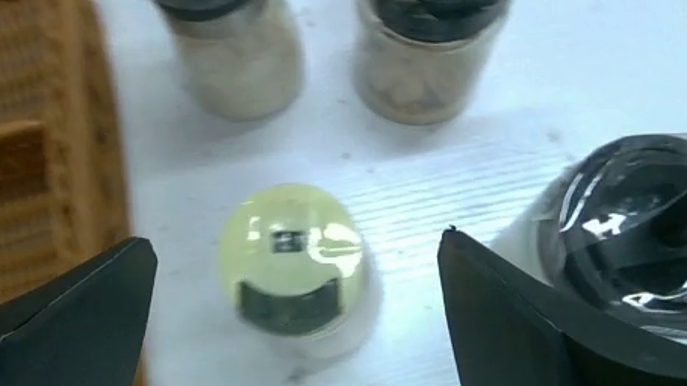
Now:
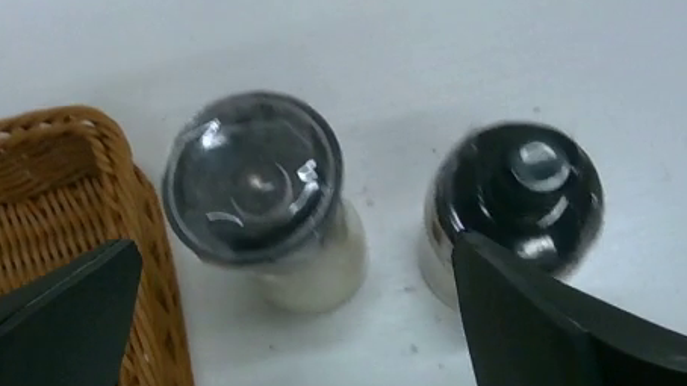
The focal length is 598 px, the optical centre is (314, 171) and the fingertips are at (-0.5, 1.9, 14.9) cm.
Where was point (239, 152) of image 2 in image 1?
out of view
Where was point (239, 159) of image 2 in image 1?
out of view
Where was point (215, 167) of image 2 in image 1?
out of view
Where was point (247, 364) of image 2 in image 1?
[185, 170]
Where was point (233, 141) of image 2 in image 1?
out of view
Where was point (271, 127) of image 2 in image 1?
out of view
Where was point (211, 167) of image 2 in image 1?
out of view
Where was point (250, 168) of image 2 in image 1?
out of view
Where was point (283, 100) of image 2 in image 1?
out of view
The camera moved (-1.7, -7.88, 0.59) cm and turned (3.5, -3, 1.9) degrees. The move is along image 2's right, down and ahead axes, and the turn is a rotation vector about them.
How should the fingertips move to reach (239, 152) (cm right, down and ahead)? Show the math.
In image 1: out of view, so can't triangulate
Depth by eye ≈ 20.1 cm
Right of the camera = (x - centre x) × depth / focal length = (239 - 314) × 20.1 / 598 = -2.5 cm
Down from the camera = (y - centre y) × depth / focal length = (152 - 171) × 20.1 / 598 = -0.6 cm
From the fingertips = (right, down, depth) - fingertips = (-2.5, -0.6, 20.1) - (-0.5, 1.9, 14.9) = (-2.0, -2.5, 5.2) cm
Is that point where the fingertips would close? no
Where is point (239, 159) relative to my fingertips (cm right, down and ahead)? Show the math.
In image 1: out of view, so can't triangulate
Depth by eye ≈ 20.0 cm
Right of the camera = (x - centre x) × depth / focal length = (239 - 314) × 20.0 / 598 = -2.5 cm
Down from the camera = (y - centre y) × depth / focal length = (159 - 171) × 20.0 / 598 = -0.4 cm
From the fingertips = (right, down, depth) - fingertips = (-2.5, -0.4, 20.0) - (-0.5, 1.9, 14.9) = (-2.0, -2.3, 5.1) cm
Is that point where the fingertips would close? no
